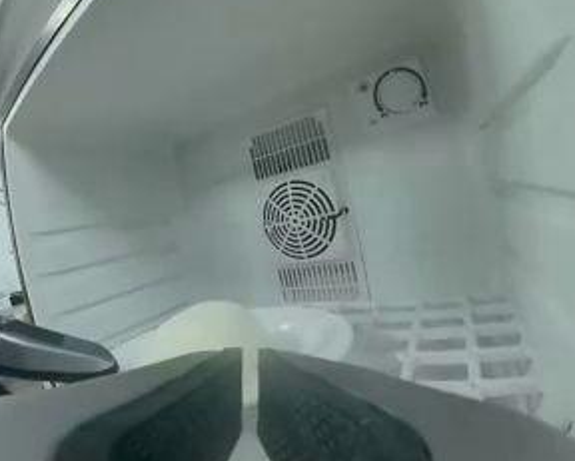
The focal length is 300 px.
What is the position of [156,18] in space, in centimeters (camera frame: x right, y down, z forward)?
(-7.2, -12.1, 13.7)

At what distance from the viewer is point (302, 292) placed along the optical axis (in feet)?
1.058

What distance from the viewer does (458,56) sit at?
0.183 metres

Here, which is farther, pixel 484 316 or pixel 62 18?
pixel 484 316

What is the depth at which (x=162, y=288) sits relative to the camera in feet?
1.131

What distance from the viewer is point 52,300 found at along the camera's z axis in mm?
232

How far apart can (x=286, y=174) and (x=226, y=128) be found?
93 mm

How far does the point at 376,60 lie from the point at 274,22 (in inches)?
4.48

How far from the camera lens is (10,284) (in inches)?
91.18

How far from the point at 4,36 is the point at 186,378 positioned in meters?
3.463

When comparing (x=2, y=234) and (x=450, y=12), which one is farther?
(x=2, y=234)

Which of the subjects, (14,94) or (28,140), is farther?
(28,140)

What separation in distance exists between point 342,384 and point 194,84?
0.241 meters

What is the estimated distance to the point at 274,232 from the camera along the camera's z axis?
315mm

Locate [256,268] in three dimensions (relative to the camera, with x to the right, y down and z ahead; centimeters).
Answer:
(-3.5, 4.4, 34.4)

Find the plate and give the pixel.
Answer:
(218,332)

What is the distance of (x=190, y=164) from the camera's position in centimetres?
36.3

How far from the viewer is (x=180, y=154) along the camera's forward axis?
368mm
